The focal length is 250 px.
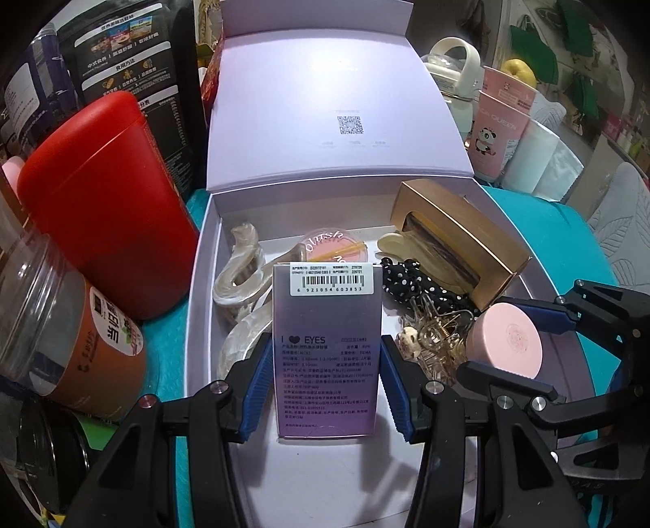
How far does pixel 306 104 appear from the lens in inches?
6.61

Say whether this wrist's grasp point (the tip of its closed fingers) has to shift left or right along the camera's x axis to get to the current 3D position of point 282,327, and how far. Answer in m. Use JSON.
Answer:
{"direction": "left", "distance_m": 0.018}

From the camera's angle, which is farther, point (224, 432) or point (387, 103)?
point (387, 103)

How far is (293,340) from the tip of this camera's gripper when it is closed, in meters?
0.025

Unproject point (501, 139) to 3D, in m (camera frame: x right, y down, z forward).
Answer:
(0.247, -0.189, 0.243)

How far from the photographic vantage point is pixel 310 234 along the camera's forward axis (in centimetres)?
19.6

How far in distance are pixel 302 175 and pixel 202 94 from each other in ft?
0.467

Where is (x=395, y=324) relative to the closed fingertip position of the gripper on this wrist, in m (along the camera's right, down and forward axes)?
(0.049, -0.001, 0.032)

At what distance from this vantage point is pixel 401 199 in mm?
169

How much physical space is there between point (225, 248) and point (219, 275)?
0.119 feet

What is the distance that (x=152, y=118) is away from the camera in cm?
14.6

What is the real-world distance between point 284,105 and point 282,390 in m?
0.200

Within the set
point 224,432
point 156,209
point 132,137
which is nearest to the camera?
point 224,432

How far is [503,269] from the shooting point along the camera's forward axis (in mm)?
115

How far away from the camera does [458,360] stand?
116 millimetres

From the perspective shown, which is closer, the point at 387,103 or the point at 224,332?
the point at 224,332

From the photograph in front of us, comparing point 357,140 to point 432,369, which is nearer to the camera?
point 432,369

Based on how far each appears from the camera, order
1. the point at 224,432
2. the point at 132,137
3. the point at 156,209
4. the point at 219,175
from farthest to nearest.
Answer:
the point at 219,175
the point at 156,209
the point at 132,137
the point at 224,432

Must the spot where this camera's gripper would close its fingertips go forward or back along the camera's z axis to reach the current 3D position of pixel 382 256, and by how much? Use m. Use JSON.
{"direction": "forward", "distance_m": 0.064}

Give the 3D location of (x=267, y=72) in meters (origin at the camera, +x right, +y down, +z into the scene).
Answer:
(-0.051, -0.185, 0.167)

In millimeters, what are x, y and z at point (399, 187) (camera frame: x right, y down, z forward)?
(55, -64, 168)

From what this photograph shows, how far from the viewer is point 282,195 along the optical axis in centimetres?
17.1

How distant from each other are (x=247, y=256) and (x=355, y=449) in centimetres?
13.4

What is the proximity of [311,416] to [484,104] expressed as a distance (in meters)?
0.396

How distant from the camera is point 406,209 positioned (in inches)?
6.63

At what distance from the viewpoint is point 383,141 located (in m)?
0.172
